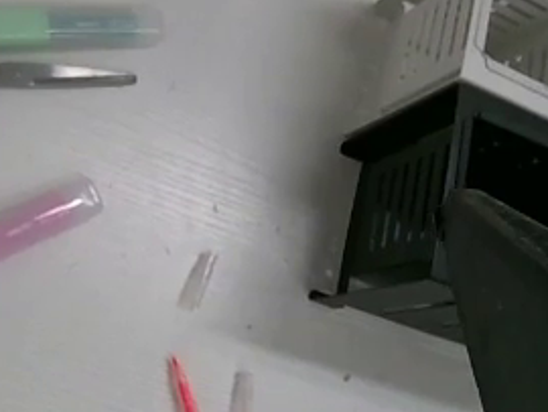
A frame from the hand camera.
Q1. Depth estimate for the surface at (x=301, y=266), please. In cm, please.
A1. Around 50.3 centimeters.

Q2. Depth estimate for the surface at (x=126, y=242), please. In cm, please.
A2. Around 46.0 centimeters.

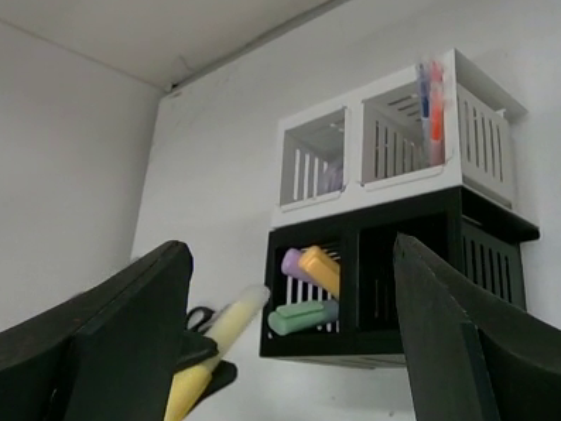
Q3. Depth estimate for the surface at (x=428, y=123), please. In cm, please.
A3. Around 42.2 centimeters.

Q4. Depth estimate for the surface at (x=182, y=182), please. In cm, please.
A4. Around 87.9 centimeters.

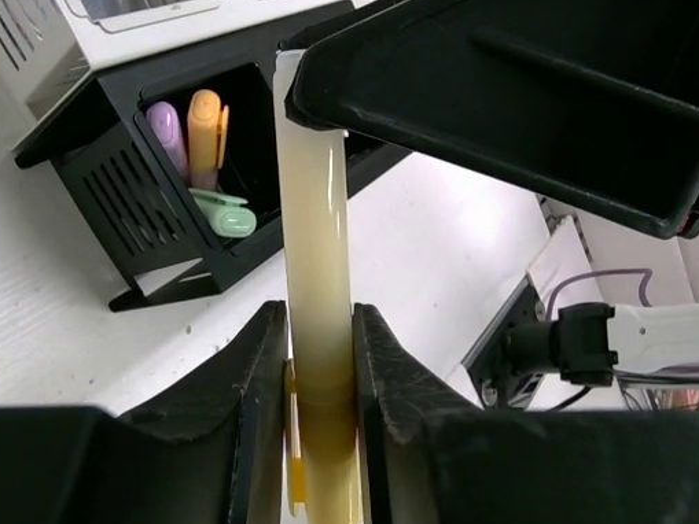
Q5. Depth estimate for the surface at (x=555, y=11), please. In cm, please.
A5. Around 10.0 centimeters.

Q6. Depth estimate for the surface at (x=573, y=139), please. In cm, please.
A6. Around 10.6 centimeters.

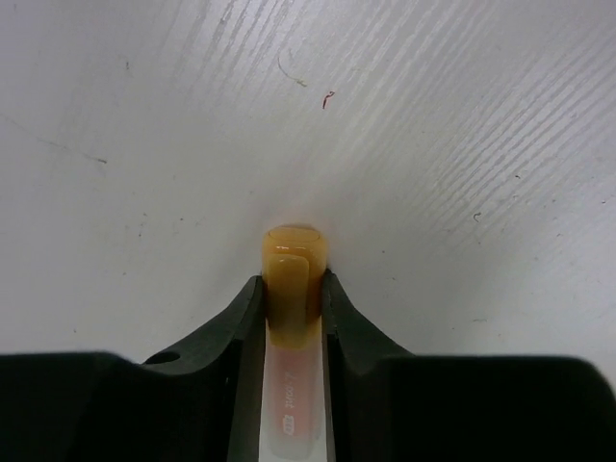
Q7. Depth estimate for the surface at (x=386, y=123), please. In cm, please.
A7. Around 12.2 centimeters.

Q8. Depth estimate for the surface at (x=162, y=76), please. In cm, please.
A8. Around 12.3 centimeters.

